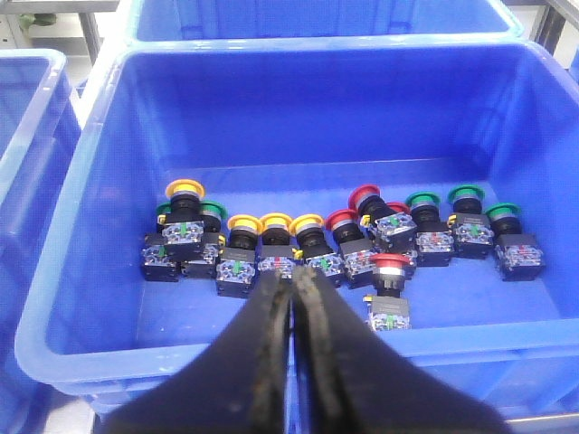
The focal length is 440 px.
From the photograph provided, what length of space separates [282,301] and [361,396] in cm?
4.6

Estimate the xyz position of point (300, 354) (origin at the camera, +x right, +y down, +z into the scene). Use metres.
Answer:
(0.002, 0.037, 0.103)

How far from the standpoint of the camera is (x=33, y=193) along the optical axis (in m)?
0.338

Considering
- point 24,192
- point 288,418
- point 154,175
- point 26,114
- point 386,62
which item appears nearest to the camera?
point 288,418

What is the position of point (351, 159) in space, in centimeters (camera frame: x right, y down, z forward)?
(7.7, -4.7, 55.9)

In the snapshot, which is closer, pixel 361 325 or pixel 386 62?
pixel 361 325

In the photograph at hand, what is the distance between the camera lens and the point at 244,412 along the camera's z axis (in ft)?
0.191

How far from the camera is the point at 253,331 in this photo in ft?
0.286

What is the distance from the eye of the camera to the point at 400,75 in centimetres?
47.3

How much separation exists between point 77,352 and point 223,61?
291 mm

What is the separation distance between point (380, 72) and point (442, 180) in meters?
0.165

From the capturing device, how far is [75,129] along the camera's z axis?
0.440m

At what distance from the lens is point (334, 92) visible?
0.481 meters

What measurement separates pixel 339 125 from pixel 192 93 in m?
0.170

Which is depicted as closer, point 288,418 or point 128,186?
point 288,418

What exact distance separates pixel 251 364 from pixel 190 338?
14.06 inches

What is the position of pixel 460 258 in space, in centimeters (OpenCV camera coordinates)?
(17.9, 6.4, 47.0)

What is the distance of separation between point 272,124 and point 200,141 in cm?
8.7

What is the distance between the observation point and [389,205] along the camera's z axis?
47.1 centimetres

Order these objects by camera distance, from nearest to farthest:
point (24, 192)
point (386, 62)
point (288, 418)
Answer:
1. point (288, 418)
2. point (24, 192)
3. point (386, 62)

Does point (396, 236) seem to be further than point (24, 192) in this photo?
Yes

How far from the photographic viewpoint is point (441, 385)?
0.066 metres

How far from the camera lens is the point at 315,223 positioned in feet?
1.517
